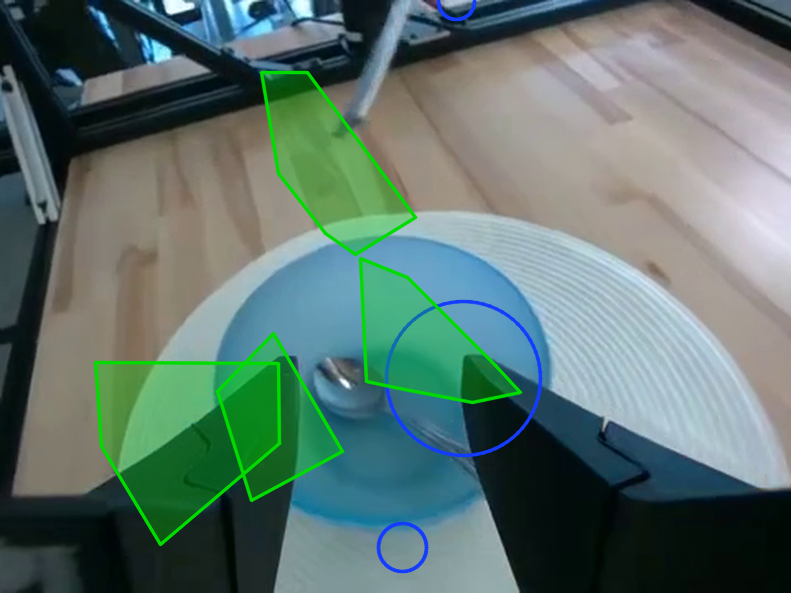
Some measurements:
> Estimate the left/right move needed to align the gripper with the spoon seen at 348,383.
7 mm left
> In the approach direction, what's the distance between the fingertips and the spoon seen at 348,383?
About 191 mm
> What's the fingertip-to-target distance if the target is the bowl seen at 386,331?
About 239 mm
